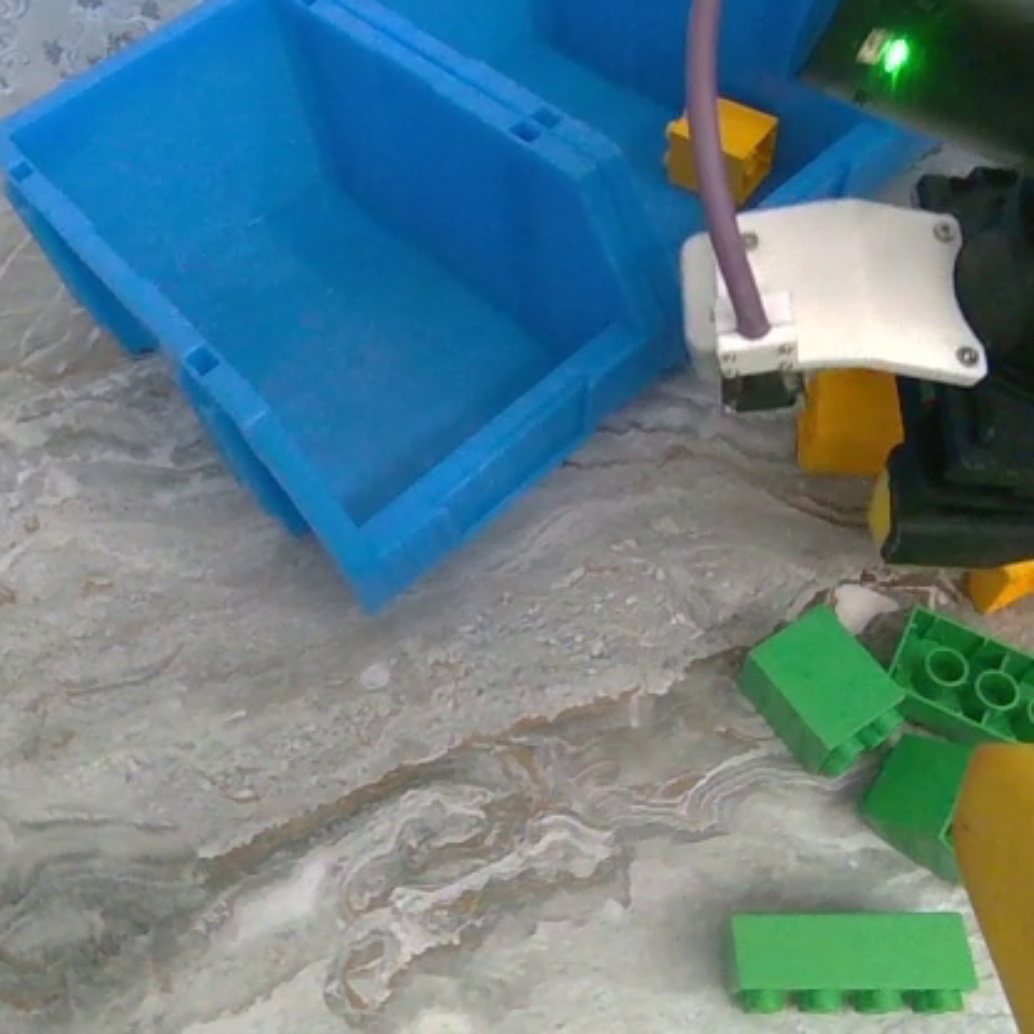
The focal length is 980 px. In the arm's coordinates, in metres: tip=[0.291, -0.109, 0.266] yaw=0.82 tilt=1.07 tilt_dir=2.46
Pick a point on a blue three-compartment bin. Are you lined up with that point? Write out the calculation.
Blue three-compartment bin: pixel (369, 190)
Spot straight below the gripper: (573, 1031)
Gap right in the picture ≈ -0.074 m
Gap up in the picture ≈ 0.349 m
Picture right, in the arm's axes = (cos(yaw), sin(yaw)) = (cos(0.82), sin(0.82)) = (0.682, 0.731)
Picture up, in the arm's axes = (-sin(yaw), cos(yaw)) = (-0.731, 0.682)
Move = gap right * picture right + gap up * picture up = -0.074 * (0.682, 0.731) + 0.349 * (-0.731, 0.682) = (-0.306, 0.184) m
New position = tip + move = (0.291, -0.109) + (-0.306, 0.184) = (-0.015, 0.075) m
Length of the move = sqrt((-0.306)^2 + 0.184^2) = 0.357 m
Lined up (within 0.02 m)? 0.357 >= 0.02, so no
